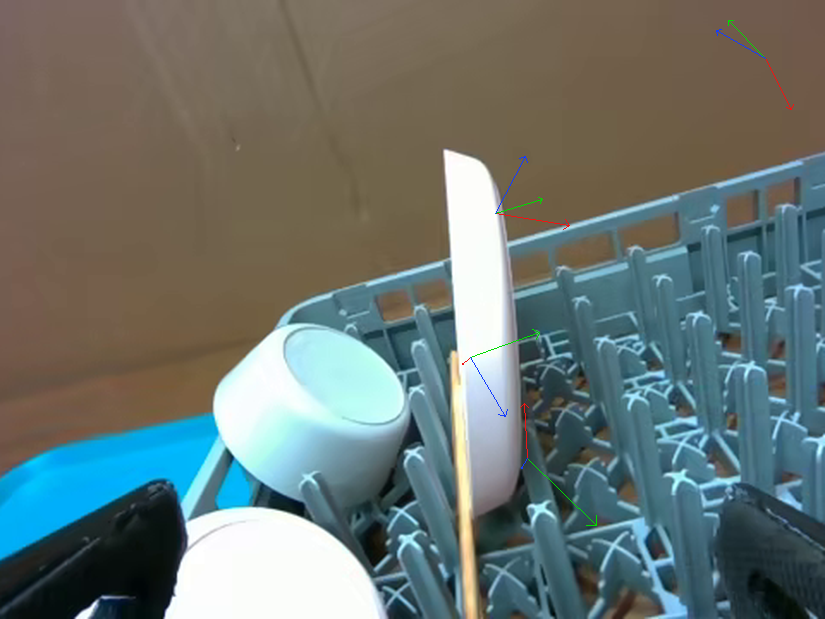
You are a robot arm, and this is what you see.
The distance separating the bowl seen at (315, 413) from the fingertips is 0.21 m.
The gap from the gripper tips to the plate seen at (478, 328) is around 0.10 m.
